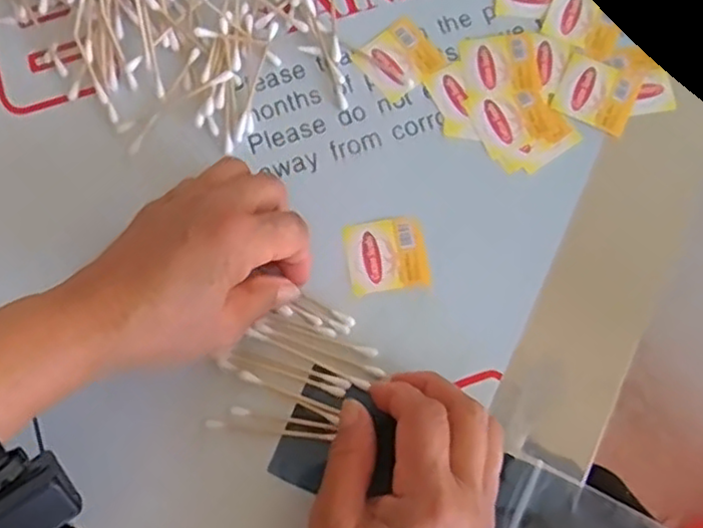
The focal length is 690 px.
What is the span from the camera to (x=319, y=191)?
1.264 ft

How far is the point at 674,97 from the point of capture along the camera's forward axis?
1.307ft

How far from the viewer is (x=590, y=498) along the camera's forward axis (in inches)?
13.32

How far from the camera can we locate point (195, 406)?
352 millimetres

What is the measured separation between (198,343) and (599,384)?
0.204 m

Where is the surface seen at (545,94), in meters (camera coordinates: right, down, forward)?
(0.112, -0.097, 0.397)

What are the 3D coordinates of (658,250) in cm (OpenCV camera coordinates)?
(16.3, -0.7, 36.7)

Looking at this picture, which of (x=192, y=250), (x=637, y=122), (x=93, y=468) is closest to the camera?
(x=192, y=250)

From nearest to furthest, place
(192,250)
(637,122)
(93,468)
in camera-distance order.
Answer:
(192,250), (93,468), (637,122)

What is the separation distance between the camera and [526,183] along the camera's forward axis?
0.386 m

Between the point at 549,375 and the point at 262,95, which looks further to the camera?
the point at 262,95

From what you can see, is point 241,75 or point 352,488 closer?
point 352,488

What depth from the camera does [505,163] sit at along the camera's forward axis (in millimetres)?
389

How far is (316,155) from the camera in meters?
0.391

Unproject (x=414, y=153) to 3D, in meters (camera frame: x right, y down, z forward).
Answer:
(0.036, -0.063, 0.391)

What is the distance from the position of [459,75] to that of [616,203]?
0.115 metres

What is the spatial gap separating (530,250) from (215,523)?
0.217m

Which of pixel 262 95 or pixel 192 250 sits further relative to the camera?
pixel 262 95

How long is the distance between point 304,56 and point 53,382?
231 mm

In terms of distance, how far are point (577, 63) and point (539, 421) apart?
0.206 m

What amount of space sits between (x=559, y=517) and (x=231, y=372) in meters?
0.177

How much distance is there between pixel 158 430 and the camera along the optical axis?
1.162 feet

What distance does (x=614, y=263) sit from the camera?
1.214 ft
